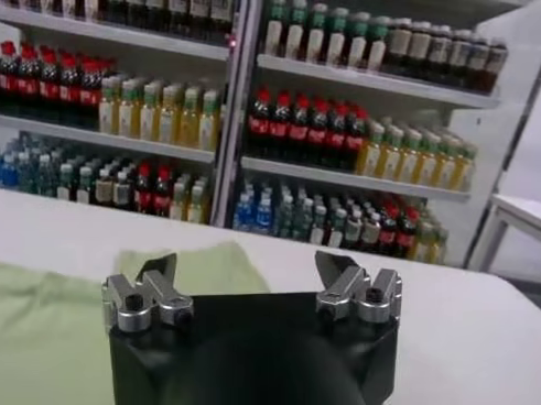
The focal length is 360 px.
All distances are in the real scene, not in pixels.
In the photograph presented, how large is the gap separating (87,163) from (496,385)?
1.454 metres

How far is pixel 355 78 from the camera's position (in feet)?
4.083

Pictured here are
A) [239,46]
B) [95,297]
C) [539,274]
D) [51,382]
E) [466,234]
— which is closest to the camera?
[51,382]

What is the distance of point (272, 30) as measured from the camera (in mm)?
1243

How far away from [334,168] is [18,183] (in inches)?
46.92

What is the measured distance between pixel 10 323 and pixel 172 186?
1.133m

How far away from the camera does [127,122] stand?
4.222ft

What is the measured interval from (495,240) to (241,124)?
0.906m

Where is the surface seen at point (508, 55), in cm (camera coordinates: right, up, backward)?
(83.5, 51.7, -129.8)

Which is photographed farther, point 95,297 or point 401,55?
point 401,55

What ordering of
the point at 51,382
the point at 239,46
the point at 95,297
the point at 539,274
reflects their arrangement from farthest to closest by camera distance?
the point at 539,274, the point at 239,46, the point at 95,297, the point at 51,382

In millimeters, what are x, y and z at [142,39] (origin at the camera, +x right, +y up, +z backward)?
(-429, 547, -1186)

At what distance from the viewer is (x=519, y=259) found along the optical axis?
223.3 centimetres

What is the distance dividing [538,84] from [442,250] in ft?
2.123

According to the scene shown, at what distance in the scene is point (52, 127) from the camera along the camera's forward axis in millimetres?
1224

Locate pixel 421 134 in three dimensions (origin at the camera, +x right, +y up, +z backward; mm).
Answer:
(556, 250, -1355)

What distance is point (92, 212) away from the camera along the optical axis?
50.2cm

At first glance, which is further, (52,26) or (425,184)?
(425,184)

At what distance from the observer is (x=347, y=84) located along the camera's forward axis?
1.547 m

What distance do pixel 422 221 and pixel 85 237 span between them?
1.289 meters

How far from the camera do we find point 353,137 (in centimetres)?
133.6

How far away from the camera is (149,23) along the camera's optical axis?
1232mm
